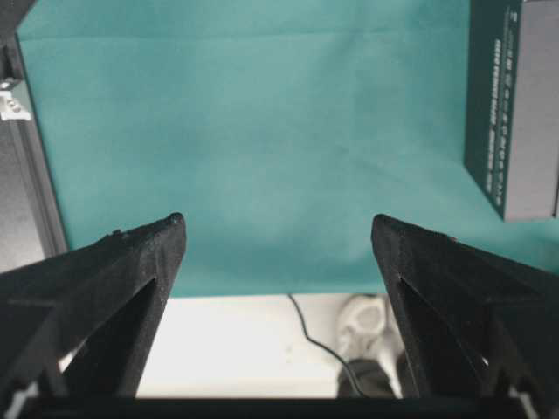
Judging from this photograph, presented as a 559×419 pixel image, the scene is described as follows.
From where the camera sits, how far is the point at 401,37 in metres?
0.392

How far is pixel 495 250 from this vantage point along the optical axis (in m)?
0.488

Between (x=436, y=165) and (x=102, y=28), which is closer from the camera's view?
(x=102, y=28)

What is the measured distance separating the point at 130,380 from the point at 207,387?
0.471 m

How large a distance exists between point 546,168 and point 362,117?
5.45 inches

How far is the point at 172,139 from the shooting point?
16.90 inches

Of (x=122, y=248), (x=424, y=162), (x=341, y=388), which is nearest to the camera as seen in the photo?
(x=122, y=248)

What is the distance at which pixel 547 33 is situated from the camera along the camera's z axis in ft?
0.978

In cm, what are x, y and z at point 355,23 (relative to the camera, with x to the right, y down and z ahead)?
(5.9, -12.7, 38.6)

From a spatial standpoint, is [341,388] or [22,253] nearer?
[22,253]

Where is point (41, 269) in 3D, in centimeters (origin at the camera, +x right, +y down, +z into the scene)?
(-4.7, 1.3, 11.4)

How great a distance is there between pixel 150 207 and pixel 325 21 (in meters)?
0.203

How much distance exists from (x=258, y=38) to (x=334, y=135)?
0.095 metres

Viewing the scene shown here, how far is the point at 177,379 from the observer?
0.567m

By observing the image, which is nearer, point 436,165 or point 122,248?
point 122,248

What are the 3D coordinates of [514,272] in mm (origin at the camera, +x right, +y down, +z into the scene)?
(47, 13, 106)

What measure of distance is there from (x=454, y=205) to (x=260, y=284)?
18.2 centimetres

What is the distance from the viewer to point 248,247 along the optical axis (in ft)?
1.585

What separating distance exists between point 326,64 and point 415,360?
306 mm

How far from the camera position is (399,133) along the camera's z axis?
431 millimetres

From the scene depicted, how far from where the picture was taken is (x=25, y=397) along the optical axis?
87 mm

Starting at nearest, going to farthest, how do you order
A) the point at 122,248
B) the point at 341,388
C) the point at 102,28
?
the point at 122,248 → the point at 102,28 → the point at 341,388

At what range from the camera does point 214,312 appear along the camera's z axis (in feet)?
1.715
